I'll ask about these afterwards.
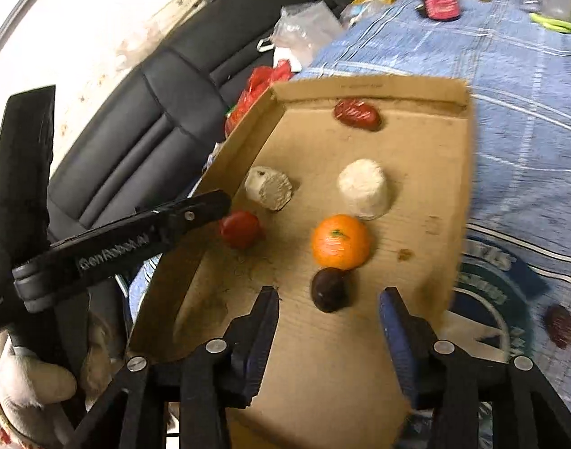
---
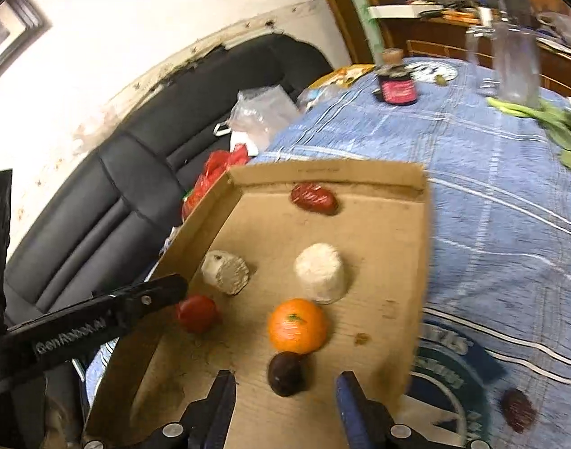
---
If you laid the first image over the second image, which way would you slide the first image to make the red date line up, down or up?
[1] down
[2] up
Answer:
1
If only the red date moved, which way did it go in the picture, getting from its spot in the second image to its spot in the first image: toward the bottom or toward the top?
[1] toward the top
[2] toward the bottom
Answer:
1
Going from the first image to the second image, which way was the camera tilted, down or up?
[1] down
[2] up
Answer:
2
